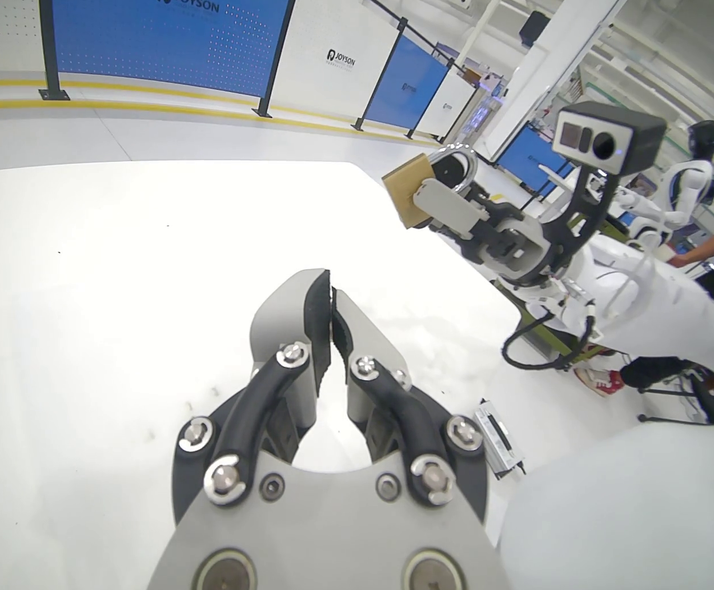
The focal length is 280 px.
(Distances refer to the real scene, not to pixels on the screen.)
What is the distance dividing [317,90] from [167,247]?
2880 millimetres

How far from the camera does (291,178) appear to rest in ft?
1.806

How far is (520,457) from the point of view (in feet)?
3.761

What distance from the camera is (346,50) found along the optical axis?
2379 millimetres

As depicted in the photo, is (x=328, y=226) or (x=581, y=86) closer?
(x=328, y=226)

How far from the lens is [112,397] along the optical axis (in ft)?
0.660

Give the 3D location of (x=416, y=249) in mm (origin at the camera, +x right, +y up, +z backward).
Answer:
(129, 99, -606)

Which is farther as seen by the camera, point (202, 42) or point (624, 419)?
point (624, 419)

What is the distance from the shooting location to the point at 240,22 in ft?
5.362

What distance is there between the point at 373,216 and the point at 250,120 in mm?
1999

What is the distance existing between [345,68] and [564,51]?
391.4 cm

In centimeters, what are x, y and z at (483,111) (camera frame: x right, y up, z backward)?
(209.1, 301.5, -448.2)

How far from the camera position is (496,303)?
24.51 inches

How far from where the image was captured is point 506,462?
1.082 meters

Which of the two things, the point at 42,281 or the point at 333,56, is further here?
the point at 333,56

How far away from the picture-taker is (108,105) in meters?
1.333

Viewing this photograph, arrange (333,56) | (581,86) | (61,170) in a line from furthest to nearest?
(581,86) → (333,56) → (61,170)

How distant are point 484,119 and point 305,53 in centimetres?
362.7

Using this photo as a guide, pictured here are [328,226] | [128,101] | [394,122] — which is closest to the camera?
[328,226]

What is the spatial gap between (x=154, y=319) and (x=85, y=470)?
0.441 ft

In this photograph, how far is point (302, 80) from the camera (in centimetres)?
230.8

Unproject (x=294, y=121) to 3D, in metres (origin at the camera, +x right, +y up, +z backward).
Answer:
(-0.561, 1.565, -2.393)

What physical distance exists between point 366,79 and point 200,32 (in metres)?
1.809
